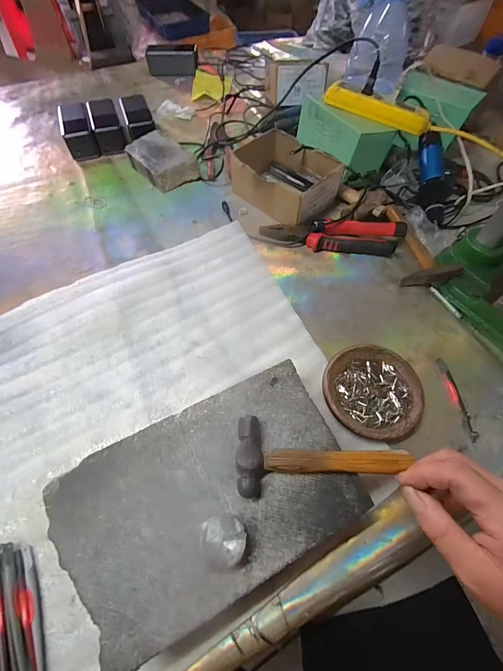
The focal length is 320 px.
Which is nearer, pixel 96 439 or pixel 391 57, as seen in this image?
pixel 96 439

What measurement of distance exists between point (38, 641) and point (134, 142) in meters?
0.709

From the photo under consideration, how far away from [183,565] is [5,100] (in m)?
1.055

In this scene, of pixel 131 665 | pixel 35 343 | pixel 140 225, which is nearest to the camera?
pixel 131 665

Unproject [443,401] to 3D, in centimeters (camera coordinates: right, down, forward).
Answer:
(22.8, 7.9, 37.5)

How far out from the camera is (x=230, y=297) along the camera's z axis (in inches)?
17.68

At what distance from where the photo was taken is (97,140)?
625 millimetres

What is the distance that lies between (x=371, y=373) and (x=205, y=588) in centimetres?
27.6

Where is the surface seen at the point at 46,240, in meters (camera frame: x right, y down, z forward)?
(-0.332, -0.153, 0.512)

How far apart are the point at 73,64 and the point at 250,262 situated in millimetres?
1446

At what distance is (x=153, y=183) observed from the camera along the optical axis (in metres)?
0.587

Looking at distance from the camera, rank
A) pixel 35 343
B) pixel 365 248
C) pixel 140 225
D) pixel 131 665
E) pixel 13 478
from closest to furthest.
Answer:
pixel 131 665 → pixel 13 478 → pixel 35 343 → pixel 365 248 → pixel 140 225

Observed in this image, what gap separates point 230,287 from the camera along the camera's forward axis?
18.09 inches

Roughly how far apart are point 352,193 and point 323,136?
0.408 feet

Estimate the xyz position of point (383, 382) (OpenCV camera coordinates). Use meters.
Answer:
(0.159, 0.056, 0.380)

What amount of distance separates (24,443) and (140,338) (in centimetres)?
16.5

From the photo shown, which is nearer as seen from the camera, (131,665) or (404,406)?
(131,665)

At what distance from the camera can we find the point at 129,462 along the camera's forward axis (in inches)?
10.97

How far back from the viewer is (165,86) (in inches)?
32.16

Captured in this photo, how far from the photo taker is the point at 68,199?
566 millimetres

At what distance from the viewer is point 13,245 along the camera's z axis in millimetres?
507

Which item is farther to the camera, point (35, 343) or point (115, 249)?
point (115, 249)

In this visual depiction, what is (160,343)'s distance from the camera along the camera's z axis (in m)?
0.407
